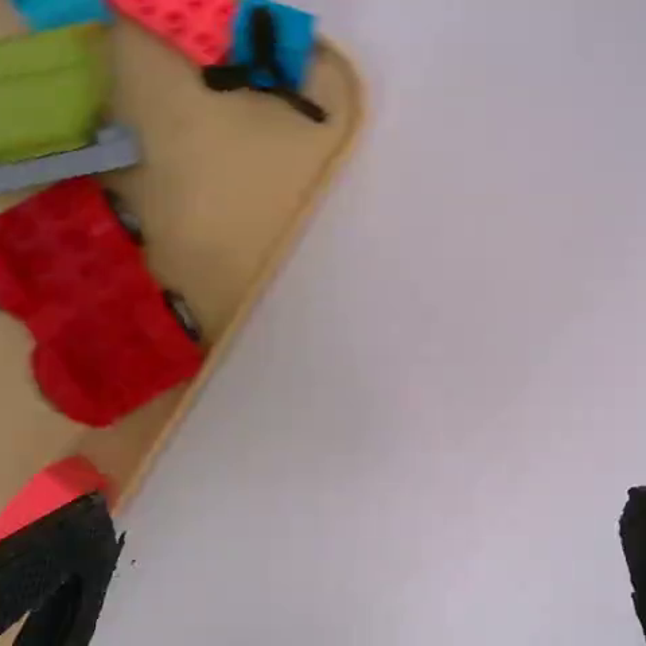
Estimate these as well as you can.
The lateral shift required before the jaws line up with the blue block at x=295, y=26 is 0.030 metres left.
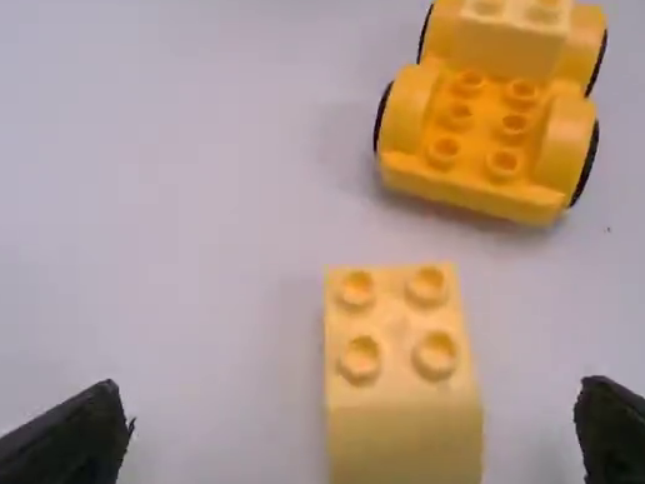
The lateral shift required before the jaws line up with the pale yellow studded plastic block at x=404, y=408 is 0.010 metres right.
